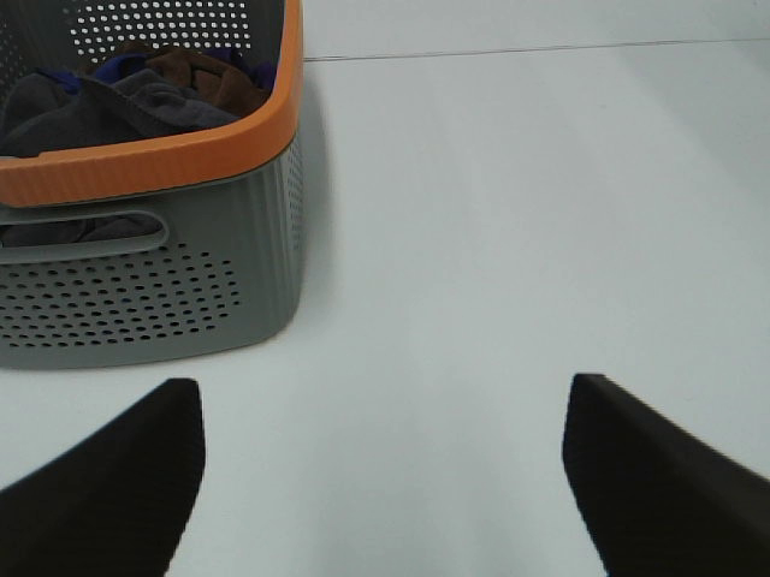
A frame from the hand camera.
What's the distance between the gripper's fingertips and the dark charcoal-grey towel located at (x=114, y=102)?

I estimate 14.6 inches.

